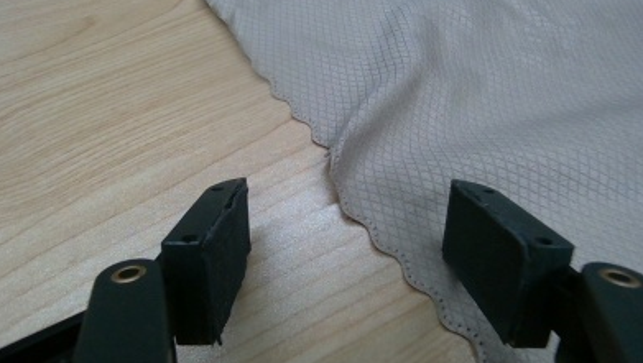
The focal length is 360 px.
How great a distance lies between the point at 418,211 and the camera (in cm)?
11.4

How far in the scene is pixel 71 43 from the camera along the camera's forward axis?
0.15 metres

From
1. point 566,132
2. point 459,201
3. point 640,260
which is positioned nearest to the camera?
point 459,201

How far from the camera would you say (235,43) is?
15.5cm

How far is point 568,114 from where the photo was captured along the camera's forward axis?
0.451 feet

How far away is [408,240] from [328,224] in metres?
0.03

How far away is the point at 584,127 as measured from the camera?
0.13 meters

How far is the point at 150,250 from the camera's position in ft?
0.35

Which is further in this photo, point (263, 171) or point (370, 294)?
point (263, 171)

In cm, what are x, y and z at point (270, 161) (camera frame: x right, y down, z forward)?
(-1.8, -0.7, 12.3)

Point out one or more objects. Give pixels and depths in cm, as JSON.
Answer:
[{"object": "cloth", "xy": [497, 96], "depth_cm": 14.2}]

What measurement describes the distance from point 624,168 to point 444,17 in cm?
9.5

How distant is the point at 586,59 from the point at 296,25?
0.12m

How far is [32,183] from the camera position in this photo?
0.382 feet

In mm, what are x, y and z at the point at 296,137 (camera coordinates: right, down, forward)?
(-9, -16, 129)

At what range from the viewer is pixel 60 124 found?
13.0cm

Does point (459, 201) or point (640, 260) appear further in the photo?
point (640, 260)
